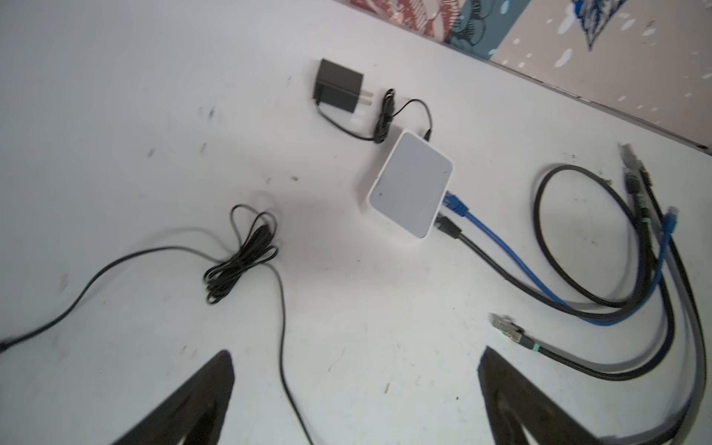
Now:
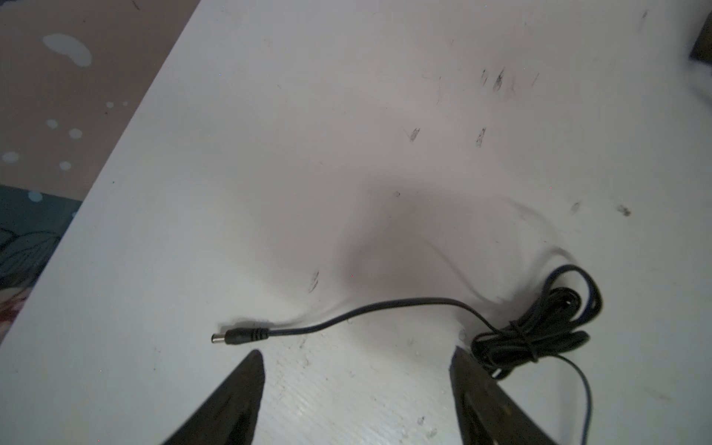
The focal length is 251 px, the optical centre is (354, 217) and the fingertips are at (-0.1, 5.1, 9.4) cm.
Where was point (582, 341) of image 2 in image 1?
[273, 251]
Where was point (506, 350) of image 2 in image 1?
[223, 269]
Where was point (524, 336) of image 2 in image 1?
[236, 259]
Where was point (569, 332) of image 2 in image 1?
[264, 248]
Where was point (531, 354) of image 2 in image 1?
[240, 267]
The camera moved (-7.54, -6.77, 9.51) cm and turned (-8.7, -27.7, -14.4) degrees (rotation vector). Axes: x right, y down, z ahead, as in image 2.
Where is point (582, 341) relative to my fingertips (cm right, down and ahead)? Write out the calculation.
Match in image 1: (273, 251)
Lens distortion: small
Without the rotation = (273, 251) rotated by (8.7, 27.7, 14.4) degrees = (396, 207)
Shift in x = 396 − 582 = -186 px
Pixels from centre = 396 − 354 = 42 px
Depth = (focal length × move right − pixels from centre × move ahead) ÷ shift = (251 × (-7.54) − 42 × 9.51) ÷ (-186) = (-1892.54 − 399.42) ÷ (-186) = -2291.96 ÷ (-186) = 12.3 cm
Right of the camera ≈ 11.2 cm
Down from the camera ≈ 5.7 cm
Offset = (right, down, depth) − fingertips = (11.2, 5.7, 12.3) − (-0.1, 5.1, 9.4) = (11.3, 0.6, 2.9) cm
Between the fingers? no
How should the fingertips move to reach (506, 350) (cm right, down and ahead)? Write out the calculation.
Match in image 1: (223, 269)
Lens distortion: small
Without the rotation = (223, 269) rotated by (8.7, 27.7, 14.4) degrees = (351, 211)
Shift in x = 351 − 506 = -155 px
Pixels from centre = 351 − 354 = -3 px
Depth = (focal length × move right − pixels from centre × move ahead) ÷ shift = (251 × (-7.54) − (-3) × 9.51) ÷ (-155) = (-1892.54 − (-28.53)) ÷ (-155) = -1864.01 ÷ (-155) = 12.0 cm
Right of the camera ≈ 7.3 cm
Down from the camera ≈ 6.0 cm
Offset = (right, down, depth) − fingertips = (7.3, 6.0, 12.0) − (-0.1, 5.1, 9.4) = (7.4, 0.9, 2.6) cm
Between the fingers? no
